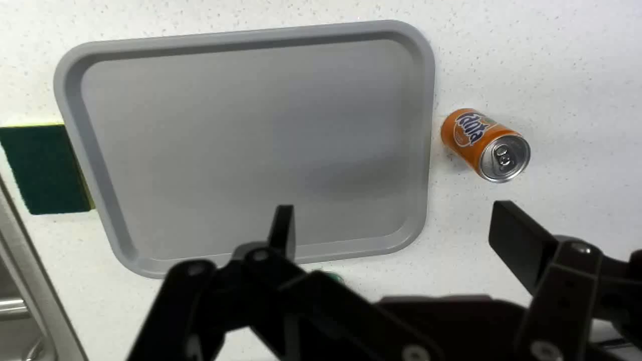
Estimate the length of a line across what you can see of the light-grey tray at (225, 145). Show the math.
Actual size ~ 41.5 cm
Opposite edges: (80, 164), (431, 137)
Size in the image = sqrt((431 - 80)**2 + (164 - 137)**2) = 352 px
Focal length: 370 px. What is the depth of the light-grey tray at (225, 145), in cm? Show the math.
Depth = focal length * actual size / size in the image = 370 * 41.5 / 352 = 43.6 cm
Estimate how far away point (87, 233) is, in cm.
47.8
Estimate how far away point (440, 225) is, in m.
0.526
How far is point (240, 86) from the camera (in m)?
0.417
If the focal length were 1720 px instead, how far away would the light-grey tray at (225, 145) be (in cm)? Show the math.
Depth = focal length * actual size / size in the image = 1720 * 41.5 / 352 = 202.8 cm
